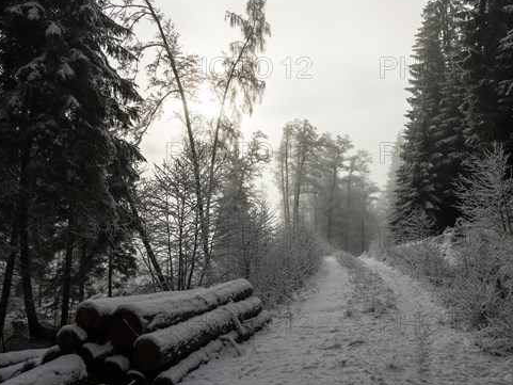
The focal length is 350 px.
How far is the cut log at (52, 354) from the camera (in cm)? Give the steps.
Edges: (40, 362), (61, 351)
Physical size ~ 35.8 cm
Apparent size = sqrt((61 - 40)**2 + (362 - 351)**2) = 24 px
Distance from the camera = focal length * physical size / apparent size = 350 * 35.8 / 24 = 522.1 cm
